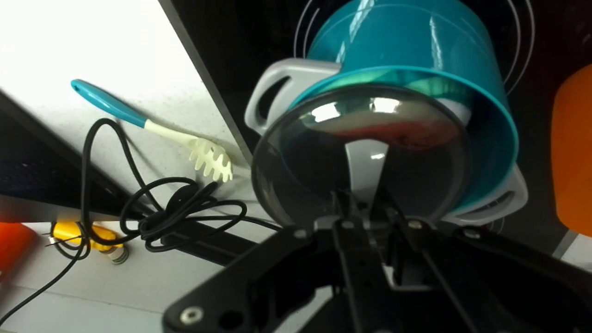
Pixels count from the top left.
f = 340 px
Horizontally speaking, is the stove at column 239, row 35 between the lid at column 371, row 137 and the right edge of the image?
Answer:
no
If you set aside whichever of the stove at column 239, row 35 and the grey strap handle at column 305, row 70 is farther from the camera, is the stove at column 239, row 35 what remains?
Answer:
no
If this photo were flipped top-to-bottom, on which side of centre would the teal container at column 399, row 42 be: left or right?
Answer:
right
